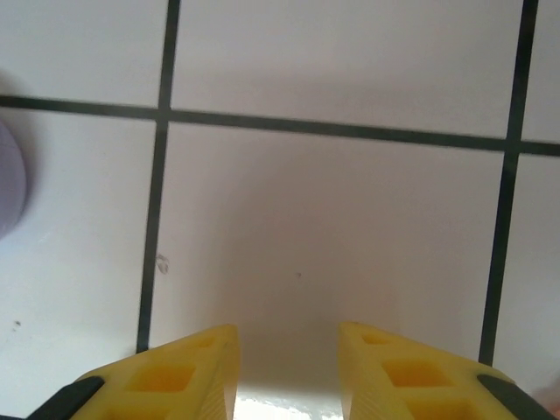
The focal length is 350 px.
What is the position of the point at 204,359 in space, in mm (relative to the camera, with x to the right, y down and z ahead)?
(-15, 30, 70)

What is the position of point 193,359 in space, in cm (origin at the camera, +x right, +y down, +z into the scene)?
(-1.8, 3.0, 7.1)

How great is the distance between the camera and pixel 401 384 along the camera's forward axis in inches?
2.83

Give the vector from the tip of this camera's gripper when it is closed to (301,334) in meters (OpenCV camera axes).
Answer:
(0.004, 0.001, 0.008)

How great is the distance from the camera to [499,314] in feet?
0.316

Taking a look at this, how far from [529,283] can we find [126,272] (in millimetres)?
117

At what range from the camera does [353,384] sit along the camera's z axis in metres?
0.074

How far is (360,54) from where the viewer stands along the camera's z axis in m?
0.097

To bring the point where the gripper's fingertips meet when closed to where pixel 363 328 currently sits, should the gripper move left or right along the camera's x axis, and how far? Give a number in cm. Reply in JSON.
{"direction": "right", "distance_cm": 1.8}

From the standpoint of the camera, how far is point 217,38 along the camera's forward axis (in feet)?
0.329

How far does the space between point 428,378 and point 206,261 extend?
64 millimetres

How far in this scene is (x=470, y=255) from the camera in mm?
96

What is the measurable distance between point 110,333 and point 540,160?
0.134 meters

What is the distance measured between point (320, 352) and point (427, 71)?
0.086 m

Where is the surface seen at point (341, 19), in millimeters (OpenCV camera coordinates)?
(18, -55, 97)

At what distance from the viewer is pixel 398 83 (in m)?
0.097

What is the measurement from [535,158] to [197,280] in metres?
0.102

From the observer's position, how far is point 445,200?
0.317ft

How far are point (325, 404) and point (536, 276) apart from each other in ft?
0.230

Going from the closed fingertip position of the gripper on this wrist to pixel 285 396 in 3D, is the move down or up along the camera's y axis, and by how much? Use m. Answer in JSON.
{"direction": "down", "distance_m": 0.020}

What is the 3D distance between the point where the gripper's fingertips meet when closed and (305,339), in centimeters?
1.0

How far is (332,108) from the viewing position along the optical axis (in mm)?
98
